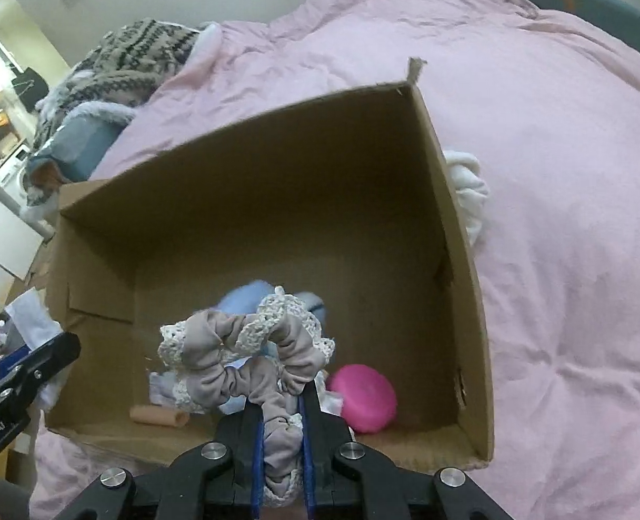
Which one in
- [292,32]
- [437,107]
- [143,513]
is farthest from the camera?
[292,32]

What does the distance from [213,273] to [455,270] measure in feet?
0.647

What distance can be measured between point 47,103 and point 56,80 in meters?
2.518

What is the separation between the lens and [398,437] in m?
0.156

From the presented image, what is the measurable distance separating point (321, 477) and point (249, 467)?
0.019 metres

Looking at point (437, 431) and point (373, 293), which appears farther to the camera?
point (373, 293)

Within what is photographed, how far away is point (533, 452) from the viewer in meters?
0.135

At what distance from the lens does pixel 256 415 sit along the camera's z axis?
91mm

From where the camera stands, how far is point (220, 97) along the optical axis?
2.076 feet

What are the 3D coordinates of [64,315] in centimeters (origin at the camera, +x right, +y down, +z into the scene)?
(-20.3, 3.7, 19.7)

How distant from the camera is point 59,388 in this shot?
0.135 metres

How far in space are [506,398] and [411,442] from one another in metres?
0.084

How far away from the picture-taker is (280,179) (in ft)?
0.741

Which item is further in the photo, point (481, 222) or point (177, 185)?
point (481, 222)

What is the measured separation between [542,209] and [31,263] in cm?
302.7

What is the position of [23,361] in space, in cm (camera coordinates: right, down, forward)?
(-15.8, 4.8, 11.2)

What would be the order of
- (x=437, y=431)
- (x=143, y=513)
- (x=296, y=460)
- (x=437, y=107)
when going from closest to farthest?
(x=143, y=513)
(x=296, y=460)
(x=437, y=431)
(x=437, y=107)

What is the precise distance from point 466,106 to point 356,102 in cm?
32.1

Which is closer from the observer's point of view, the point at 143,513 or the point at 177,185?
the point at 143,513

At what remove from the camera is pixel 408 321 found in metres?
0.211

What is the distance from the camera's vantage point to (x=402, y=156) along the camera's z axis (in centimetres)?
20.3

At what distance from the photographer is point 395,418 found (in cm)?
18.4

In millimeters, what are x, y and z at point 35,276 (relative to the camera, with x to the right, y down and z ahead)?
(-2171, 29, 1777)
